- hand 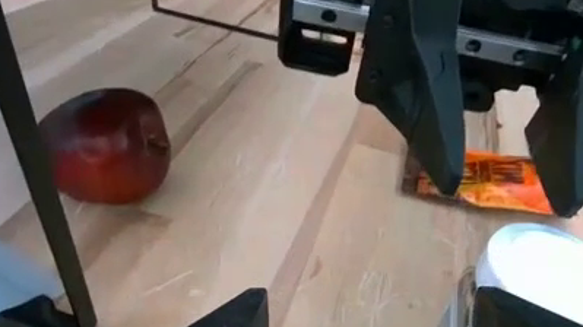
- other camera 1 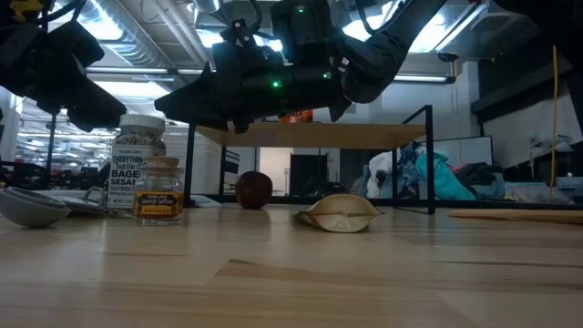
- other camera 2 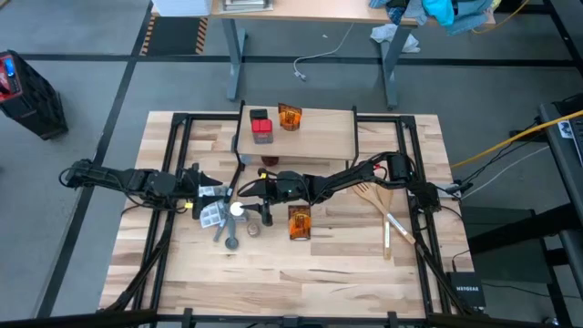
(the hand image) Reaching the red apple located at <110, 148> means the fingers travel 125mm to the left, 10mm up and 163mm forward.
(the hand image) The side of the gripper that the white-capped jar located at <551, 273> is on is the right.
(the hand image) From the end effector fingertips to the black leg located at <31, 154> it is 126mm.
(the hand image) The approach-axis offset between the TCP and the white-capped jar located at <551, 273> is 39mm.
